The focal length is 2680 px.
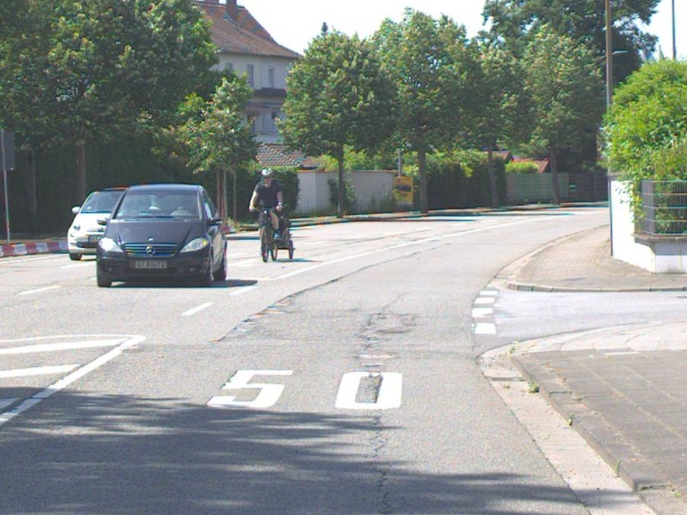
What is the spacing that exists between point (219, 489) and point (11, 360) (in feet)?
36.4

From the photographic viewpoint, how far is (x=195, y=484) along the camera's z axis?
47.4 ft

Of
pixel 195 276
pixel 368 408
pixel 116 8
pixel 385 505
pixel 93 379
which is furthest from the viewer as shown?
pixel 116 8

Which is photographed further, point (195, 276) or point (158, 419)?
point (195, 276)

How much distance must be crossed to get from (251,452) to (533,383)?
7.15m

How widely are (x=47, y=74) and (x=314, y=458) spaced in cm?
6292

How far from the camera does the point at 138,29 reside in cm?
7782

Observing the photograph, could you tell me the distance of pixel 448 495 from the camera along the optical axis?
1406cm

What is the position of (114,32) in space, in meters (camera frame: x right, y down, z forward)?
(-6.65, -6.49, 77.73)

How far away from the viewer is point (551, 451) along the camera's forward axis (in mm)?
16478

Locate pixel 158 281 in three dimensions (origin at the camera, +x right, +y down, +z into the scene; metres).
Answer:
(-2.83, 0.36, 41.11)

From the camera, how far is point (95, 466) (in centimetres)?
1533

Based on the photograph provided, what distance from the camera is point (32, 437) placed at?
56.3 feet

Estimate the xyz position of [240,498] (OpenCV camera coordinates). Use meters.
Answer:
(-0.53, 1.23, 13.76)

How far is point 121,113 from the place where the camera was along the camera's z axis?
255 ft

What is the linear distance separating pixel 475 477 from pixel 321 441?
2298 mm

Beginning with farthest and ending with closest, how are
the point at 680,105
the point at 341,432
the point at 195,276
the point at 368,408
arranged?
the point at 680,105, the point at 195,276, the point at 368,408, the point at 341,432

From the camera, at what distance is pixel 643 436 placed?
16.6 meters

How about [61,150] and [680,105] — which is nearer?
[680,105]

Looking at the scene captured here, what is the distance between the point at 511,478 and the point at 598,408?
163 inches

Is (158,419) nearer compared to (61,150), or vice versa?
(158,419)

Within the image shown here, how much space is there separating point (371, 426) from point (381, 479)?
11.3ft

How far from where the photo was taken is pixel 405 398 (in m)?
20.8
